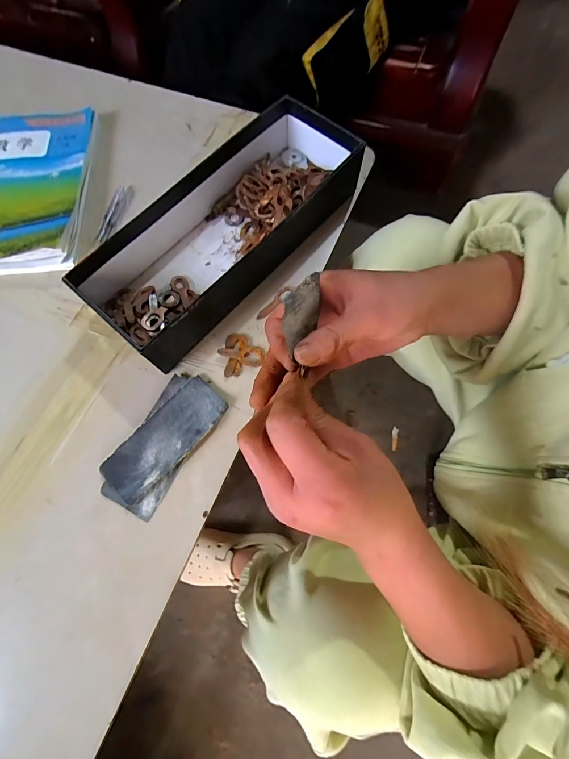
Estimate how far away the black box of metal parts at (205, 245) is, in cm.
38.3
